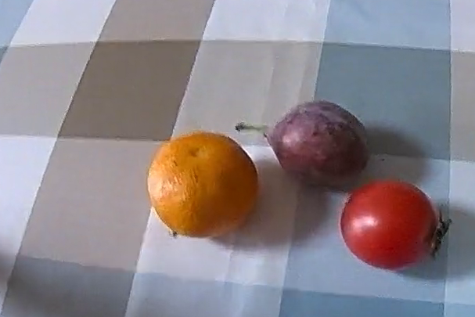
Q: The purple plum is the goal: which vertical direction on screen gets the red tomato near [387, 224] there?
A: up
Q: Is the red tomato near [387, 224] too wide to fit in a gripper that opens to 5.8 cm? Return a boolean.
A: False
